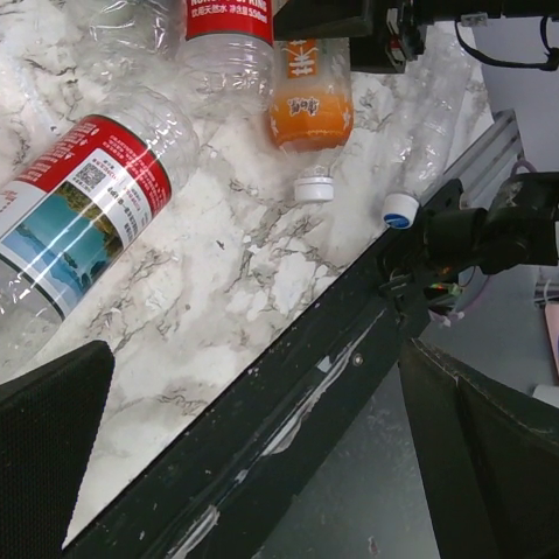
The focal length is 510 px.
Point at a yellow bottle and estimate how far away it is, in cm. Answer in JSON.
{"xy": [309, 111], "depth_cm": 36.1}
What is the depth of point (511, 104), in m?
0.739
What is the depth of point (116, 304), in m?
0.315
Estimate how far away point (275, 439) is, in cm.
41.1
